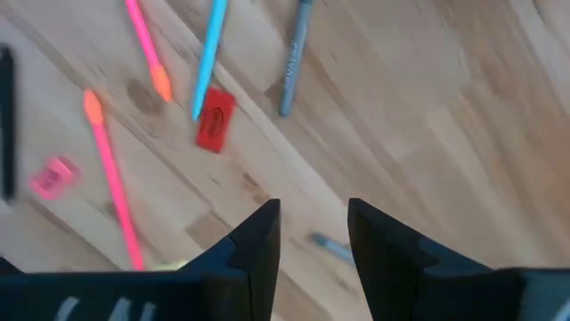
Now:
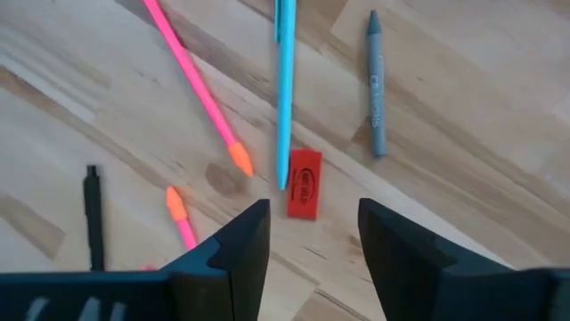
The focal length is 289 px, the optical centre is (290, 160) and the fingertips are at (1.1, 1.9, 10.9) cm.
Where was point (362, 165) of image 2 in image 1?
[268, 118]
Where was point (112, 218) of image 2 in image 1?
[26, 106]
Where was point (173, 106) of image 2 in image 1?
[101, 9]
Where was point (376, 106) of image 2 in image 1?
[290, 70]
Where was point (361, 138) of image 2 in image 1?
[272, 94]
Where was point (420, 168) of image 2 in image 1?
[315, 134]
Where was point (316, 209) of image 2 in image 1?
[221, 144]
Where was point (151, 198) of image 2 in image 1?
[68, 95]
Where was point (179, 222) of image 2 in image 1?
[96, 127]
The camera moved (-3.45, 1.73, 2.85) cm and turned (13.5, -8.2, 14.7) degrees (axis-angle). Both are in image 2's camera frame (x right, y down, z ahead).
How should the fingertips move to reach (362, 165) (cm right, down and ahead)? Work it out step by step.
Match in image 1: (268, 118)
Lens distortion: small
Corrected for the turn = (268, 118) rotated by (-13.5, 8.2, -14.7) degrees = (308, 187)
Shift in x = 308 - 362 = -54 px
Pixels from centre = 308 - 290 = 18 px
Depth = (focal length * move right - pixels from centre * move ahead) / shift = (289 * (-3.45) - 18 * 2.85) / (-54) = (-997.05 - 51.3) / (-54) = -1048.35 / (-54) = 19.4 cm
Right of the camera = (x - centre x) * depth / focal length = (362 - 290) * 19.4 / 289 = 4.8 cm
Down from the camera = (y - centre y) * depth / focal length = (165 - 160) * 19.4 / 289 = 0.3 cm
Offset = (right, down, depth) - fingertips = (4.8, 0.3, 19.4) - (1.1, 1.9, 10.9) = (3.7, -1.6, 8.5) cm
Between the fingers? no
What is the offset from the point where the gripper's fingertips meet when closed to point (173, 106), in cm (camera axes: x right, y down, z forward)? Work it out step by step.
Match in image 1: (101, 9)
Lens distortion: small
Corrected for the turn = (101, 9) rotated by (-13.5, 8.2, -14.7) degrees = (146, 134)
Shift in y = 134 - 106 = 28 px
Pixels from centre = 134 - 160 = -26 px
Depth = (focal length * move down - pixels from centre * move ahead) / shift = (289 * 1.73 - (-26) * 2.85) / 28 = (499.97 - (-74.1)) / 28 = 574.07 / 28 = 20.5 cm
Right of the camera = (x - centre x) * depth / focal length = (173 - 290) * 20.5 / 289 = -8.3 cm
Down from the camera = (y - centre y) * depth / focal length = (106 - 160) * 20.5 / 289 = -3.8 cm
Offset = (right, down, depth) - fingertips = (-8.3, -3.8, 20.5) - (1.1, 1.9, 10.9) = (-9.4, -5.7, 9.6) cm
Between the fingers? no
